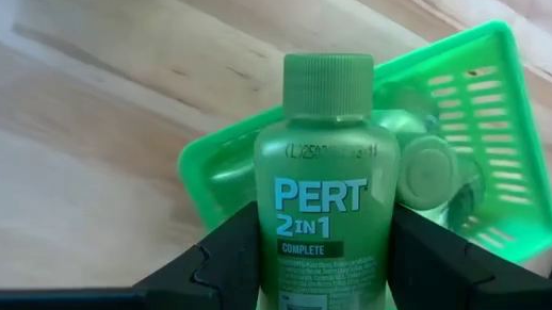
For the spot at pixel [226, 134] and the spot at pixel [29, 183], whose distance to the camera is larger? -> the spot at pixel [29, 183]
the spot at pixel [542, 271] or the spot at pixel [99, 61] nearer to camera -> the spot at pixel [99, 61]
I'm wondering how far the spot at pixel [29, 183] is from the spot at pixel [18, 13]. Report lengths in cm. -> around 7.9 cm
